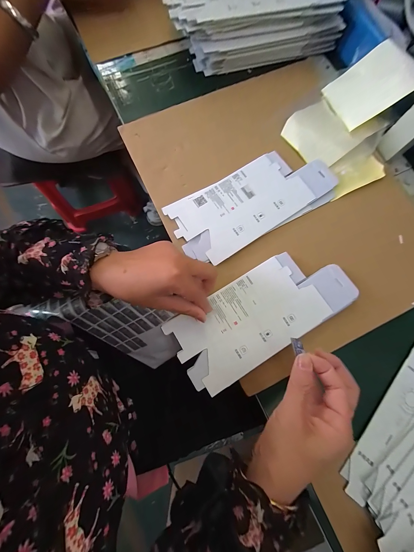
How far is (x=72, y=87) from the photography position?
0.59 m

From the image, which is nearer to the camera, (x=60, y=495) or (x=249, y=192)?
(x=60, y=495)

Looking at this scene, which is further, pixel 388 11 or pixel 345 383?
pixel 388 11

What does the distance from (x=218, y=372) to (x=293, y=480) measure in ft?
0.45

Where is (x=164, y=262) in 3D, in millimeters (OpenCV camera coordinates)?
(-48, -15, 252)

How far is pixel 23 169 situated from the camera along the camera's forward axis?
705mm

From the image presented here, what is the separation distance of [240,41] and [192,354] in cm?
54.5

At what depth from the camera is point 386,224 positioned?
1.273 ft

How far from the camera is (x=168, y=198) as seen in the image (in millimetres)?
380

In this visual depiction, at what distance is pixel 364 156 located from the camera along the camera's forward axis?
39.6 centimetres

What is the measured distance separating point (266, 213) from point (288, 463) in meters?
0.32

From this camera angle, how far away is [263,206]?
1.240ft

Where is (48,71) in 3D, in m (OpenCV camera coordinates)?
(-0.397, -0.512, 0.566)

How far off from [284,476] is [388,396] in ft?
0.79

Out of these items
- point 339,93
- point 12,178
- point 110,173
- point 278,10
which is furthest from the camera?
point 110,173

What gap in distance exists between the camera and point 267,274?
35.2 cm

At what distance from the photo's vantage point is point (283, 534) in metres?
0.20

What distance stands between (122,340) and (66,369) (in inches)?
5.54

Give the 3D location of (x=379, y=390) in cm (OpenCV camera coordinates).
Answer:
(26.3, 17.5, 34.4)

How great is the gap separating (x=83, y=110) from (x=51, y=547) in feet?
2.65

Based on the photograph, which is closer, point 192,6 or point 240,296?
point 240,296

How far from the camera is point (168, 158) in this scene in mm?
399

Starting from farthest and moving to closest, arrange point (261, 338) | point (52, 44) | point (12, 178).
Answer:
1. point (12, 178)
2. point (52, 44)
3. point (261, 338)
